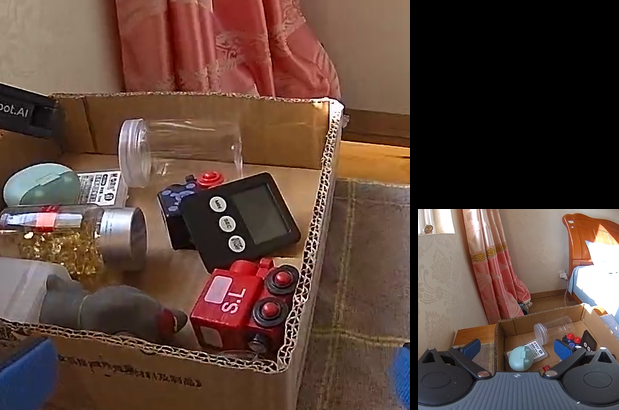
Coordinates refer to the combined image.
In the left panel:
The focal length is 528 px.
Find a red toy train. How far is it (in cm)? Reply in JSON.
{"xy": [242, 303], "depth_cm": 26.9}
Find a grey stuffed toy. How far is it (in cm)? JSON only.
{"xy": [112, 310], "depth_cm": 24.6}
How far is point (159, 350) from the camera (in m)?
0.209
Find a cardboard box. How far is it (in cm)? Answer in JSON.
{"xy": [168, 391], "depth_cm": 22.5}
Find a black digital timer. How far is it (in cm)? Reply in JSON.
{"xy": [246, 218], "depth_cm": 33.2}
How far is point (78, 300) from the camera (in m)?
0.270
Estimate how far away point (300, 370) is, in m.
0.263
